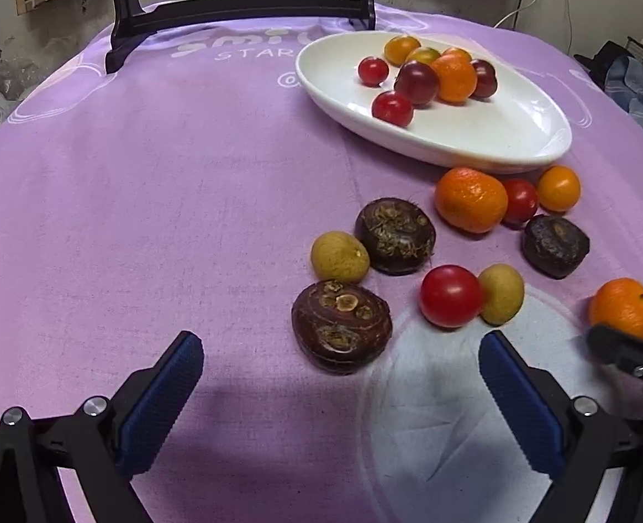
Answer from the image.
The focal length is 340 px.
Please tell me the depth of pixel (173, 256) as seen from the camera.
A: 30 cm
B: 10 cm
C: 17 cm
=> C
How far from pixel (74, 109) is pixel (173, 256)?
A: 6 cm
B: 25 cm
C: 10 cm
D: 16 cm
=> B
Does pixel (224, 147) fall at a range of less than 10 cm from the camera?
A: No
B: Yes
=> A
